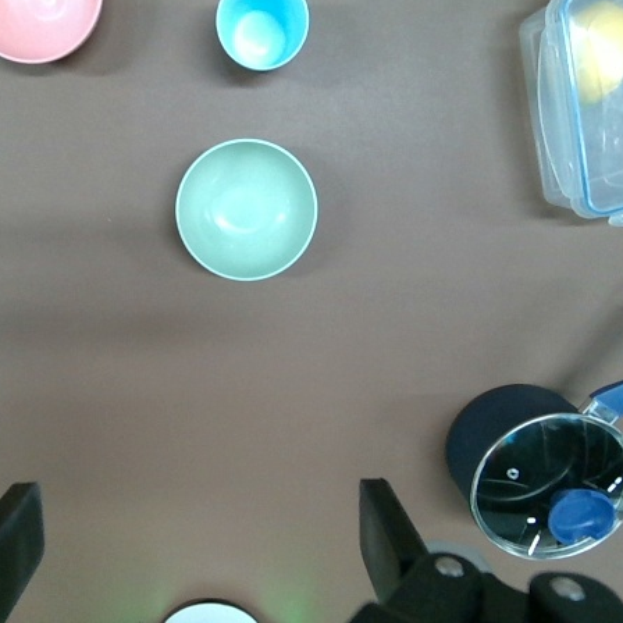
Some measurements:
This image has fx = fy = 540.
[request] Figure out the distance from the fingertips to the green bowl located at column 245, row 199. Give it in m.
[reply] 0.428
